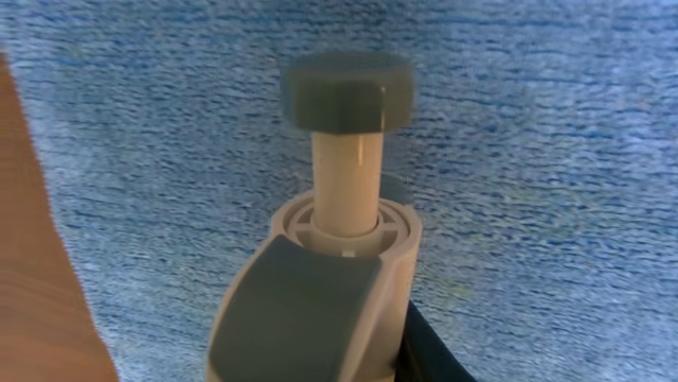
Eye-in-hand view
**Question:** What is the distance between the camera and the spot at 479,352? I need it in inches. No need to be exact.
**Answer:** The spot at 479,352 sits about 6in away.

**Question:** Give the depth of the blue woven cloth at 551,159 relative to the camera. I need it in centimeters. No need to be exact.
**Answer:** Roughly 11cm.

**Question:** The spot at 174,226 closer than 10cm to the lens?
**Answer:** No.

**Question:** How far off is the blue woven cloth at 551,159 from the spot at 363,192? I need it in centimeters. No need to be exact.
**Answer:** Best guess: 7cm.

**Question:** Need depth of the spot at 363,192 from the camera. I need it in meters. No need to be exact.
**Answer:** Close to 0.08m.

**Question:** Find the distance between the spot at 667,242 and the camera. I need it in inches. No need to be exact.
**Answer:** Depth: 4in.

